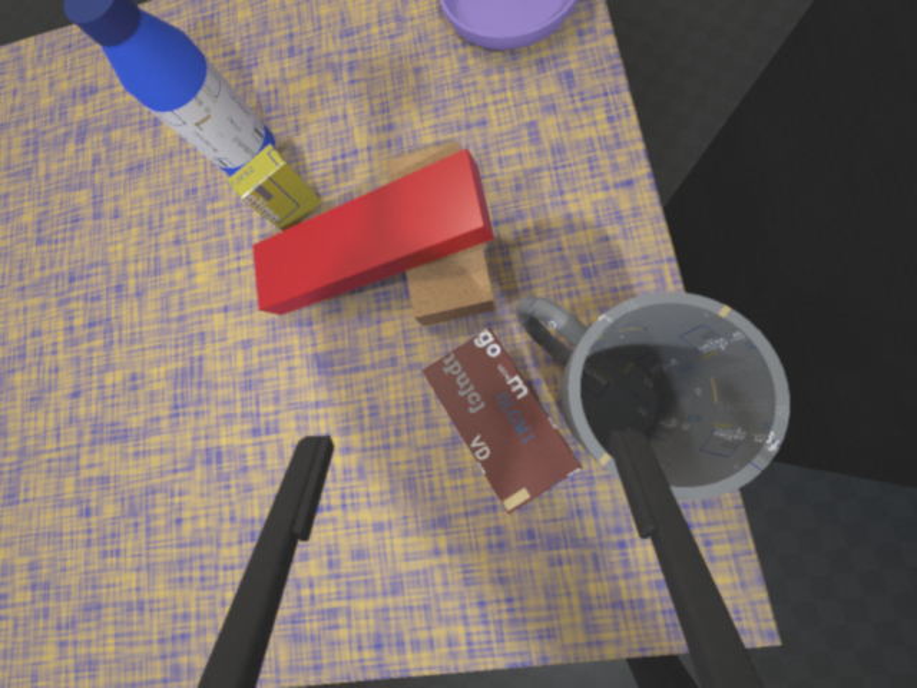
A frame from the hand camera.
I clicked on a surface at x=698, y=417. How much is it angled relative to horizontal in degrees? 85
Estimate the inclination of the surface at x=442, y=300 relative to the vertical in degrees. 90
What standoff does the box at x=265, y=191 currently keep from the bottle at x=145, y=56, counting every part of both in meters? 0.038
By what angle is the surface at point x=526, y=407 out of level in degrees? 0
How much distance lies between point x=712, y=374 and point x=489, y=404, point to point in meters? 0.105
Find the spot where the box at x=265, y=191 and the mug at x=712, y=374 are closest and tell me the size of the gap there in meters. 0.174
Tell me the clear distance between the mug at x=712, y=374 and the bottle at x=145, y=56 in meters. 0.232
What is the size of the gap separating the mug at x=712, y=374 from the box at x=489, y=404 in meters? 0.005
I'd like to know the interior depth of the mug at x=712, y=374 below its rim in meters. 0.099
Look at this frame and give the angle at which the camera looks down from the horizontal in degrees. 77
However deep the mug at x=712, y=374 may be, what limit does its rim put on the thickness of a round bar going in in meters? 0.068
